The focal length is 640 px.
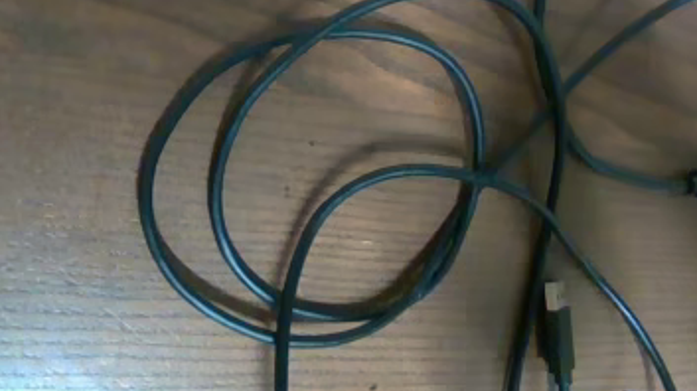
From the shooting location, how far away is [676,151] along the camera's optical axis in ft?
1.092

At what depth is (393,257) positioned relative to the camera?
0.253 metres

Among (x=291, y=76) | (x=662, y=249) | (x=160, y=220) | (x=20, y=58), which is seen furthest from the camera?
(x=662, y=249)

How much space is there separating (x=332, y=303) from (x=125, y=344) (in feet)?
0.253

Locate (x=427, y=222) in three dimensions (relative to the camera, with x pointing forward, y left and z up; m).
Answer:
(0.261, -0.031, -0.011)

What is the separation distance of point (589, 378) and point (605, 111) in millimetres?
123

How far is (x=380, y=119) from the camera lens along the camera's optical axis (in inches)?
9.85

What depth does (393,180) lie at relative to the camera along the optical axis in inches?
9.97

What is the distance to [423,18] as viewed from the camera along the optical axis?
10.24 inches

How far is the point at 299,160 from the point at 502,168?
9.4cm

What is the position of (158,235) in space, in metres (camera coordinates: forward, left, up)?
(0.207, 0.063, -0.013)

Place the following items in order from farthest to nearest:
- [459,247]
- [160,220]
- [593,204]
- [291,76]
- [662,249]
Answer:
[662,249] > [593,204] > [459,247] > [291,76] > [160,220]

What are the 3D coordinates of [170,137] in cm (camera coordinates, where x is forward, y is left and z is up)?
(21.0, 6.0, 1.9)

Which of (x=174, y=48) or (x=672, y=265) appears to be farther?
(x=672, y=265)

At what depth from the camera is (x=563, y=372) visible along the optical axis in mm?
283

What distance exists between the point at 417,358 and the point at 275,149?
0.336ft

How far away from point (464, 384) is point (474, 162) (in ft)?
0.301

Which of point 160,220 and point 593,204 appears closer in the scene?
point 160,220

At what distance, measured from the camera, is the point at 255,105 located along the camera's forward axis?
8.87 inches

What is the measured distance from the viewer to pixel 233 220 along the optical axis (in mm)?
221

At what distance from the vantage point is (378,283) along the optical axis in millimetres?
250

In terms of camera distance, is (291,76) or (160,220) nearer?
(160,220)
